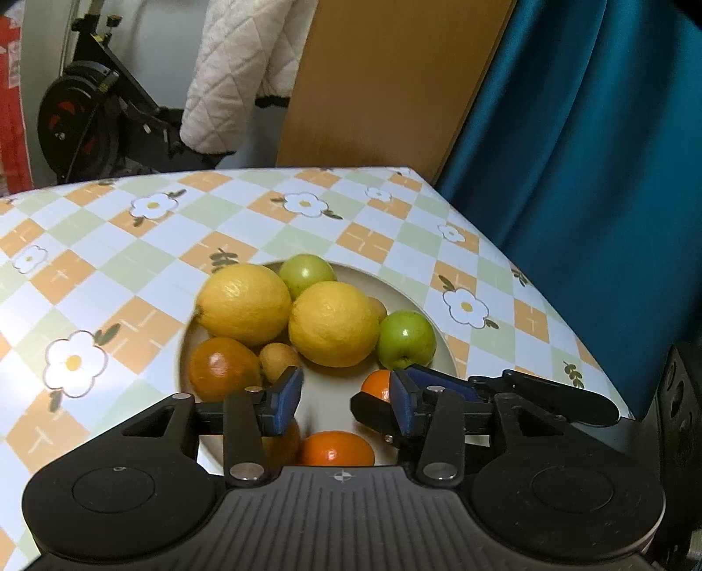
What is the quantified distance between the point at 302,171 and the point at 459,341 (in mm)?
324

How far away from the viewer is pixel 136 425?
0.073m

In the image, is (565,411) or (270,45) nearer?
(565,411)

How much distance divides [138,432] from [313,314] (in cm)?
13.3

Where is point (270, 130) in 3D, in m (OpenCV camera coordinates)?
(-0.240, -0.545, 0.954)

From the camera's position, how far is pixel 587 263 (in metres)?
0.395

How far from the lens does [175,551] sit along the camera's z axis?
3.6 cm

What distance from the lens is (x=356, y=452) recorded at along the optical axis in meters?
0.161

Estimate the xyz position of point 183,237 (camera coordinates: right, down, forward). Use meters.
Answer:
(-0.158, -0.059, 0.292)

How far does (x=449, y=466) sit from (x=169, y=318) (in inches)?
9.09

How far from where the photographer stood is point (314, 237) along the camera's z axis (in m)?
0.344

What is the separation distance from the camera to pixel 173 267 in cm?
26.4

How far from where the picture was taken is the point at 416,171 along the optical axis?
60.2cm

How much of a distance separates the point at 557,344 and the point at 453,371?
0.204 metres

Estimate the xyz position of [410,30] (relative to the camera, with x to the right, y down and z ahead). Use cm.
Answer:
(10.9, -44.1, 40.2)

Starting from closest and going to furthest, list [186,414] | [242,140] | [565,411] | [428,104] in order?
[186,414], [565,411], [428,104], [242,140]

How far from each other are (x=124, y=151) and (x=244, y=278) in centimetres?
111.7

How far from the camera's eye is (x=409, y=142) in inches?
21.99

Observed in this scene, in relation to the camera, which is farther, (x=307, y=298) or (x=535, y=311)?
(x=535, y=311)

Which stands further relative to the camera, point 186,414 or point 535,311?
point 535,311

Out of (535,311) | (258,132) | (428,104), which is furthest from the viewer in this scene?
(258,132)

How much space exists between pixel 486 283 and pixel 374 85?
38.7 centimetres

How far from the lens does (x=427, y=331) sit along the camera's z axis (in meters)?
0.228
